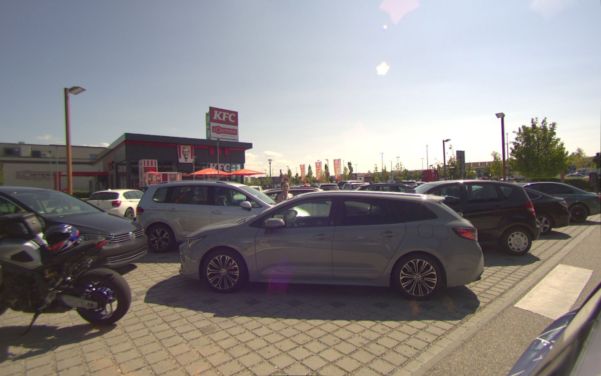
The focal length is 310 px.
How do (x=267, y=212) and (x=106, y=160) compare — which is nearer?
(x=267, y=212)

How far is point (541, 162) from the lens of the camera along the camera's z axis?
19.3 metres

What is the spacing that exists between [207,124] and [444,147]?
58.8 metres

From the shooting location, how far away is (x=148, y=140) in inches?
1266

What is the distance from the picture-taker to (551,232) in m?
9.06

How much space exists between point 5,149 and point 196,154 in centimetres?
4014

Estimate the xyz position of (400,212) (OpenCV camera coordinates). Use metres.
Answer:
(1.47, 0.38, 4.37)

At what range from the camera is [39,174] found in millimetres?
53703

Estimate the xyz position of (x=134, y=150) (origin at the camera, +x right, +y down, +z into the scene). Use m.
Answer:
(-17.05, -3.45, 32.62)

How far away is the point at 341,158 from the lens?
62336 millimetres

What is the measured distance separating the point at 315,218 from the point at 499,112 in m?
21.0

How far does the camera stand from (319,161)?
2725 inches

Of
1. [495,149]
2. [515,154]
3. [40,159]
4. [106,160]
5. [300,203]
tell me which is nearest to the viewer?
[300,203]

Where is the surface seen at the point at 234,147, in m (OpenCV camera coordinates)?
(-7.98, -4.61, 40.01)

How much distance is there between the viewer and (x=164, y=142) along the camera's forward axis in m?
33.9

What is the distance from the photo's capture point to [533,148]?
753 inches

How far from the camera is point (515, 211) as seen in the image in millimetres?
6605

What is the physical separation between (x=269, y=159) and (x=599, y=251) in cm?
3122

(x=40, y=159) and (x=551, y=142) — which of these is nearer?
(x=551, y=142)

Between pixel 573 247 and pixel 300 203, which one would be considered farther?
pixel 573 247

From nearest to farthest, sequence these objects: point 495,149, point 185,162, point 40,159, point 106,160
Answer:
point 185,162, point 106,160, point 40,159, point 495,149

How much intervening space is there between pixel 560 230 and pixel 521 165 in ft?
40.8

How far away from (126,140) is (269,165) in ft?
49.7
